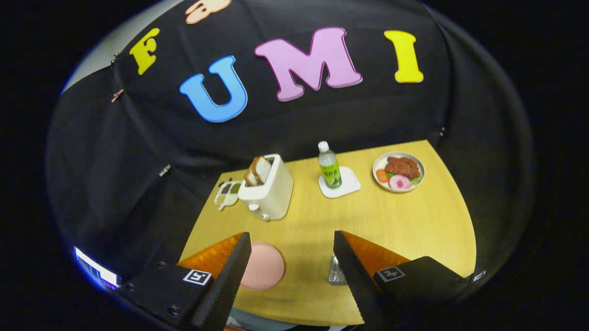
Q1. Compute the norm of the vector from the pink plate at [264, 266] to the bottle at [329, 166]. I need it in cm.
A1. 42.0 cm

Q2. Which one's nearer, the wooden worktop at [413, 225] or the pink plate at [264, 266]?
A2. The wooden worktop

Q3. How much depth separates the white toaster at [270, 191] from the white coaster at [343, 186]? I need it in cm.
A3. 8.4 cm

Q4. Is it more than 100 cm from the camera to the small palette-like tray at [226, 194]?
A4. Nope

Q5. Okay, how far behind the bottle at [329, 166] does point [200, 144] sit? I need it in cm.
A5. 35.4 cm

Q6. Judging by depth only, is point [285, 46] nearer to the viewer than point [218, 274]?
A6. Nope

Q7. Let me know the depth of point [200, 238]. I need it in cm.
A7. 61.1 cm

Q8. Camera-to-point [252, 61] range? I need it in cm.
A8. 53.0 cm

